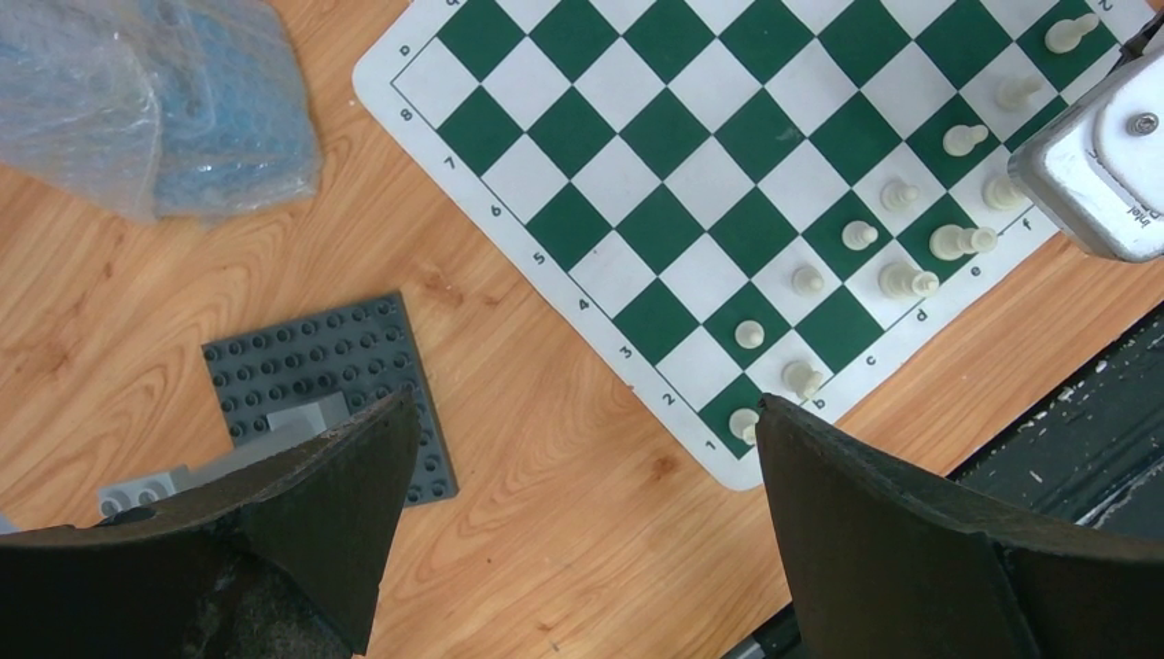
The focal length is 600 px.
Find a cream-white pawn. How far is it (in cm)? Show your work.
Location: (956, 240)
Edge pixels: (931, 243), (997, 243)
Apparent span = 997 - 931 = 66 px
True span ≈ 3.5 cm
Depth = focal length * true span / apparent span = 600 * 3.5 / 66 = 31.8 cm
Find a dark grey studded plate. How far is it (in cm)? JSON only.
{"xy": [345, 349], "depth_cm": 34.6}
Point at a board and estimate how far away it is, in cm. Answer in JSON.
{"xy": [660, 140], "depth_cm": 33.0}
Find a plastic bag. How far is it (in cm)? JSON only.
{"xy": [155, 120], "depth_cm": 25.0}
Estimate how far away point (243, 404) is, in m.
0.359
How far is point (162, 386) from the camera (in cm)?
37.1
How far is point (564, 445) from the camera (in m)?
0.358
